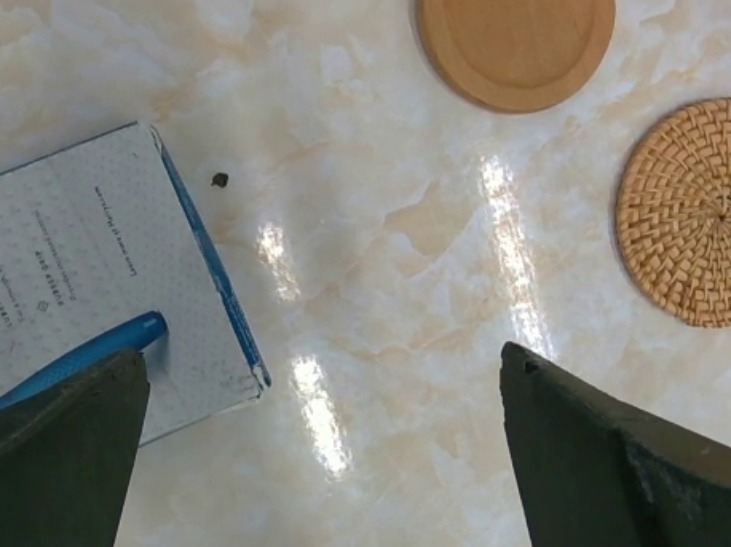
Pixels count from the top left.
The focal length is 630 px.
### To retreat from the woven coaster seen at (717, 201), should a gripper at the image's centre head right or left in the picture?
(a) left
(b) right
a

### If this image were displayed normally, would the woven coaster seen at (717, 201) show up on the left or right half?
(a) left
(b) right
b

